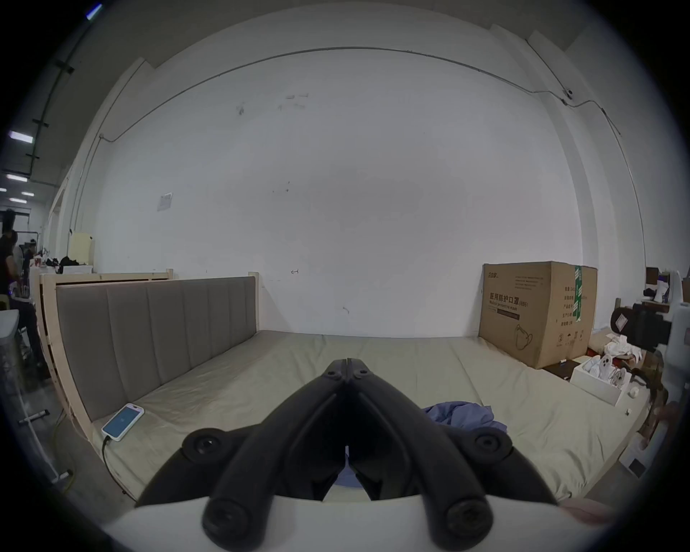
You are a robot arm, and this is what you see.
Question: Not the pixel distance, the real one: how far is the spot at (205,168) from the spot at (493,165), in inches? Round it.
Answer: 91 in or so.

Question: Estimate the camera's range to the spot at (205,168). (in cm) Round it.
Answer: It's 129 cm away.

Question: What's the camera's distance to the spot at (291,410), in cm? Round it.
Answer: The camera is 7 cm from the spot at (291,410).

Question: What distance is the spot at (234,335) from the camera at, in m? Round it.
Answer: The camera is 0.96 m from the spot at (234,335).

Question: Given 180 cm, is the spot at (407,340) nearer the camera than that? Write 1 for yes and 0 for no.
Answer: 1

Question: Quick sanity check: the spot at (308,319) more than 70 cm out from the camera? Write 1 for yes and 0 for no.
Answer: 1

